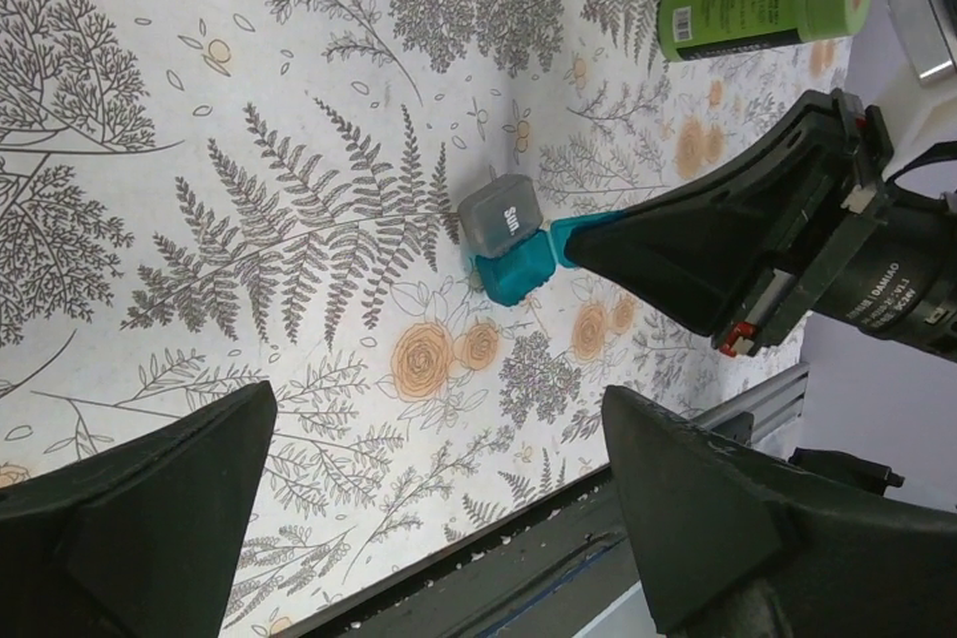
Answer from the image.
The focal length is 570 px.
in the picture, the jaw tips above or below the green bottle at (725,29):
Below.
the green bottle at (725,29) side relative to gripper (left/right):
Right.
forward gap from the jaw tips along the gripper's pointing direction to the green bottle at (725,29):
28.1cm.
